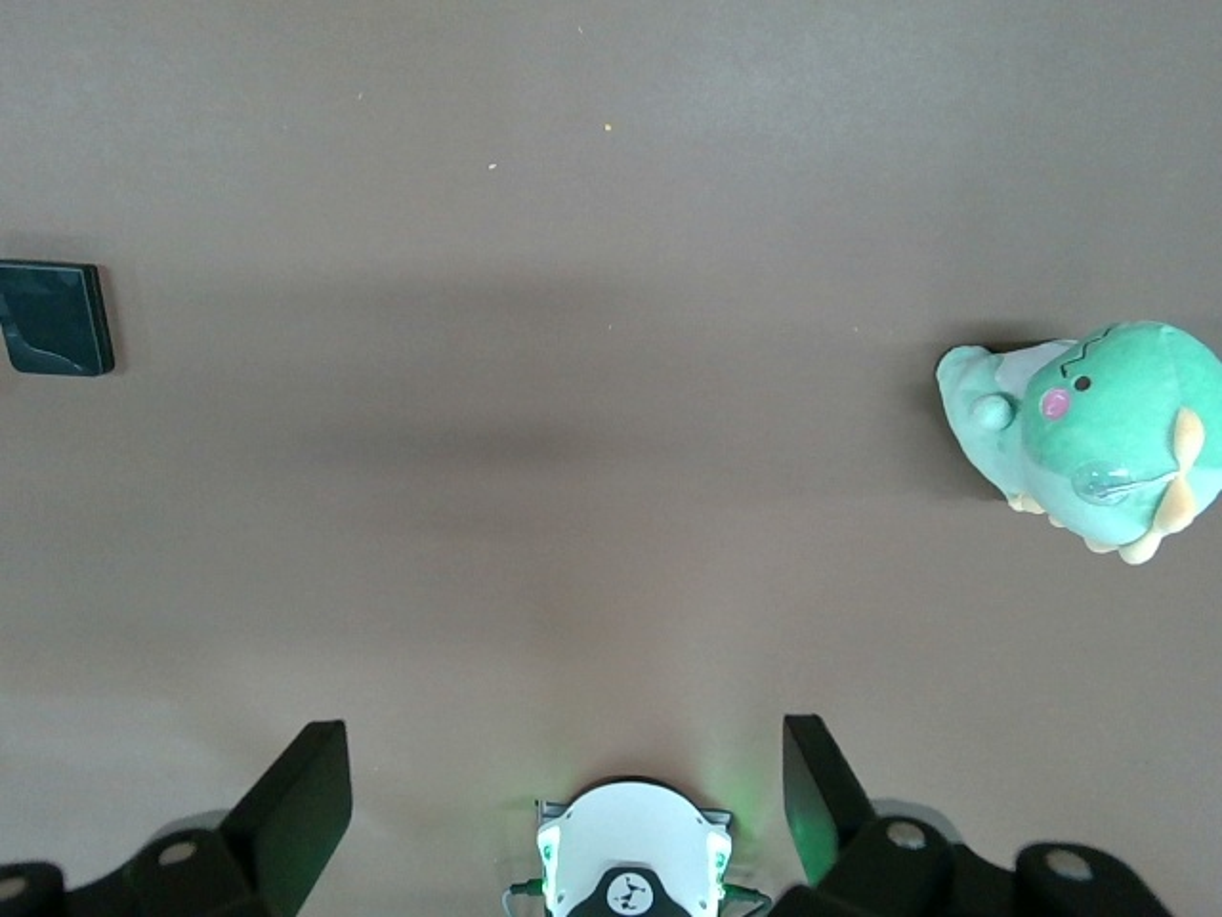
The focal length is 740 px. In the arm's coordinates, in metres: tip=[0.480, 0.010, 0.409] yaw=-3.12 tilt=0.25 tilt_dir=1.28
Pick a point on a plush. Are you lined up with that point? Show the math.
Plush: pixel (1096, 430)
Going straight down, the gripper lands at: (638, 348)
Gap right in the image ≈ 0.248 m
Gap up in the image ≈ -0.008 m
Image right, in the arm's axes = (cos(yaw), sin(yaw)) = (cos(-3.12), sin(-3.12)) = (-1.000, -0.022)
Image up, in the arm's axes = (-sin(yaw), cos(yaw)) = (0.022, -1.000)
Move = gap right × image right + gap up × image up = 0.248 × (-1.000, -0.022) + (-0.008) × (0.022, -1.000) = (-0.248, 0.003) m
Goal = tip + move = (0.480, 0.010) + (-0.248, 0.003) = (0.232, 0.013) m
Distance to move = √((-0.248)² + 0.003²) = 0.248 m
Lined up (within 0.02 m)? 0.248 ≥ 0.02, so no
